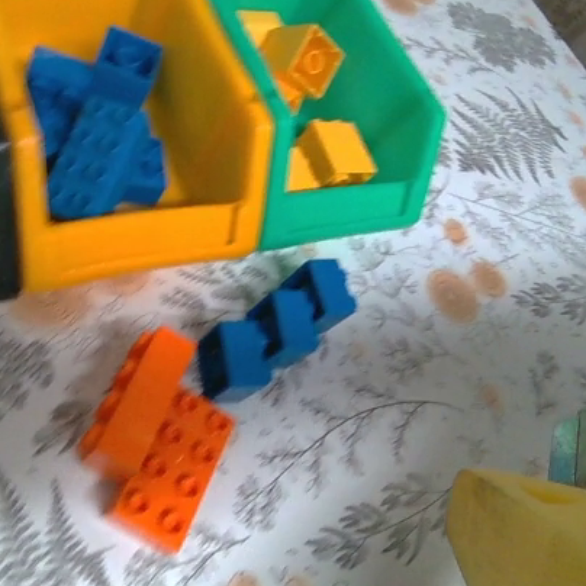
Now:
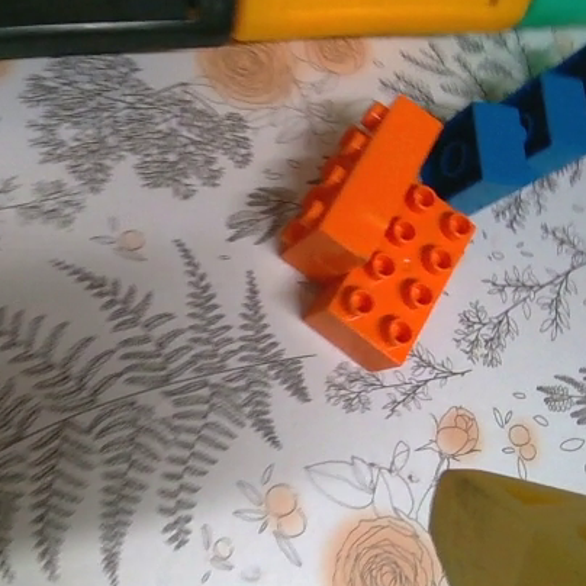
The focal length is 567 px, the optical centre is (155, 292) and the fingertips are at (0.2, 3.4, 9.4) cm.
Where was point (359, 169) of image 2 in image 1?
[129, 391]
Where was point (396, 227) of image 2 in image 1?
[168, 431]
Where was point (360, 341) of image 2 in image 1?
[146, 533]
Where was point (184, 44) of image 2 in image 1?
out of view
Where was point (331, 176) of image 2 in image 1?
[110, 396]
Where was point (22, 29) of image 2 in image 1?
out of view
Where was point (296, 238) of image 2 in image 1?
[89, 449]
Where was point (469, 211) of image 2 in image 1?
[235, 402]
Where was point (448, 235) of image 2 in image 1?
[211, 432]
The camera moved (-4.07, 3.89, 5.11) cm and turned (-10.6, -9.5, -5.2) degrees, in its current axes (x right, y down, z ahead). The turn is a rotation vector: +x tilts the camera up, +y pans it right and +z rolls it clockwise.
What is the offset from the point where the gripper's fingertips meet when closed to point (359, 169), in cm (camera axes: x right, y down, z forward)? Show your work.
Same point in image 1: (129, 391)
Lens distortion: small
Corrected for the turn = (129, 391) rotated by (10.6, 9.5, 5.2) degrees = (219, 287)
Disparity in x = 219 - 359 = -140 px
Pixels from centre = 219 - 155 = 64 px
Depth = (focal length · move right - pixels from centre · move ahead) / disparity = (567 · (-4.07) - 64 · 5.11) / (-140) = (-2307.69 - 327.04) / (-140) = -2634.73 / (-140) = 18.8 cm
Right of the camera = (x - centre x) · depth / focal length = (359 - 155) · 18.8 / 567 = 6.8 cm
Down from the camera = (y - centre y) · depth / focal length = (169 - 292) · 18.8 / 567 = -4.1 cm
Offset = (right, down, depth) - fingertips = (6.8, -4.1, 18.8) - (0.2, 3.4, 9.4) = (6.6, -7.5, 9.4) cm
Between the fingers? no
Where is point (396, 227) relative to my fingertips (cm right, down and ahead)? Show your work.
Same point in image 1: (168, 431)
Lens distortion: small
Corrected for the turn = (168, 431) rotated by (10.6, 9.5, 5.2) degrees = (254, 330)
Disparity in x = 254 - 396 = -142 px
Pixels from centre = 254 - 155 = 99 px
Depth = (focal length · move right - pixels from centre · move ahead) / disparity = (567 · (-4.07) - 99 · 5.11) / (-142) = (-2307.69 - 505.89) / (-142) = -2813.58 / (-142) = 19.8 cm
Right of the camera = (x - centre x) · depth / focal length = (396 - 155) · 19.8 / 567 = 8.4 cm
Down from the camera = (y - centre y) · depth / focal length = (227 - 292) · 19.8 / 567 = -2.3 cm
Offset = (right, down, depth) - fingertips = (8.4, -2.3, 19.8) - (0.2, 3.4, 9.4) = (8.2, -5.7, 10.4) cm
Between the fingers? no
